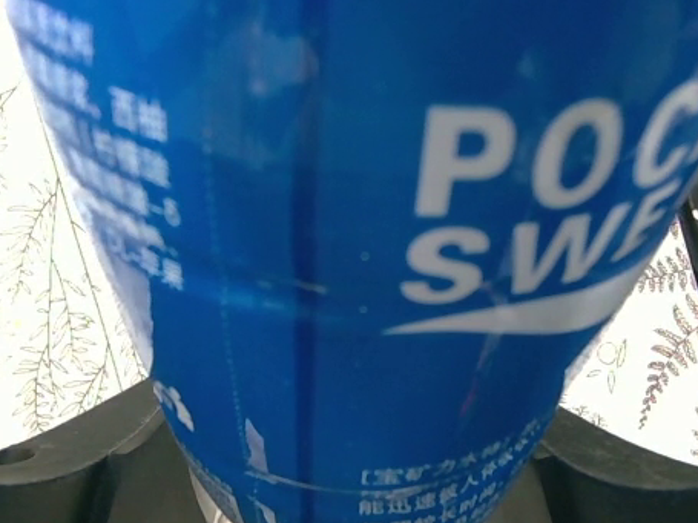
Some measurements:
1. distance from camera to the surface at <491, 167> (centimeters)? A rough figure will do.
Roughly 4 cm from the viewpoint.
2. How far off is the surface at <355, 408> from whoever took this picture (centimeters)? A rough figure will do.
Looks like 5 cm.
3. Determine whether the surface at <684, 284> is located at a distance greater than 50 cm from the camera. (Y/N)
N
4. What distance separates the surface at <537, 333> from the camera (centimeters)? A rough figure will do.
Estimated at 5 cm.
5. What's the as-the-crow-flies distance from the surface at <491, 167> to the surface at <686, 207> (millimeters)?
Looks like 205 mm.
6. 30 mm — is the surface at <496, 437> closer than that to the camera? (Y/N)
N
